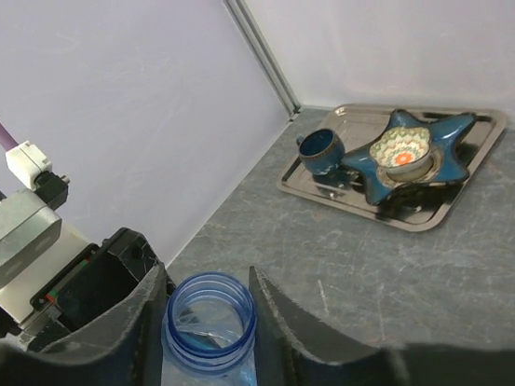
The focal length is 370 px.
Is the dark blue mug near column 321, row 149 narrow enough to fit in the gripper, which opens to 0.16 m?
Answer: Yep
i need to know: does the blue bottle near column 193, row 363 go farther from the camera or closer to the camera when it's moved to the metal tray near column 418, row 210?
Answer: Farther
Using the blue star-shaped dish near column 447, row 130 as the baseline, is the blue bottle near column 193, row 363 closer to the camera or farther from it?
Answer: Closer
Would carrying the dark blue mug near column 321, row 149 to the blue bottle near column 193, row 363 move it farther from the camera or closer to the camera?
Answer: Closer
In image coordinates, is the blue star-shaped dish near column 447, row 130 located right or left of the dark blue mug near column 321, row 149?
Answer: Right
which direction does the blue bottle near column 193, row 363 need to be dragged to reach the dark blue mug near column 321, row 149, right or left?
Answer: Right
